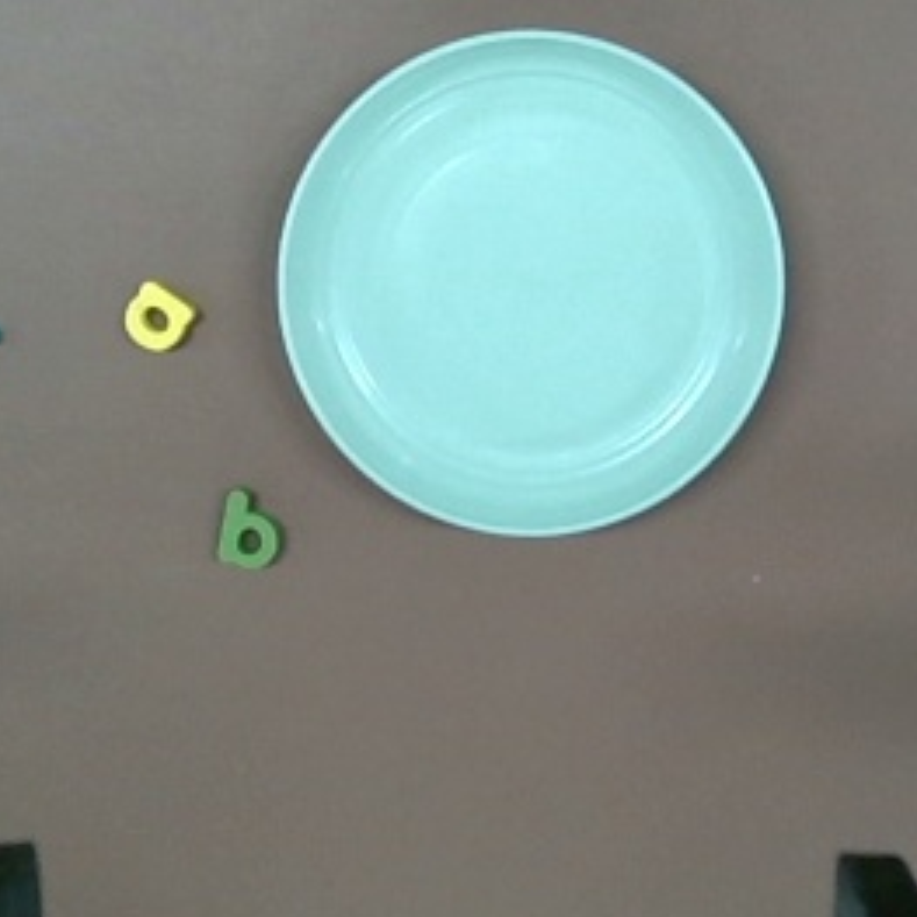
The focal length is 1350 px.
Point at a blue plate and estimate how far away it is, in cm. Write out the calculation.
Pixel: (535, 263)
Endpoints: (280, 284), (782, 284)
Span in pixels = 782 − 280 = 502 px
Real span ≈ 19.8 cm
Depth = focal length × real span ÷ span in pixels = 1350 × 19.8 ÷ 502 = 53.2 cm
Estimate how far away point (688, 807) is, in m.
0.59
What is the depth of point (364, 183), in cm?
53.7
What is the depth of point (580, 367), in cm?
55.2
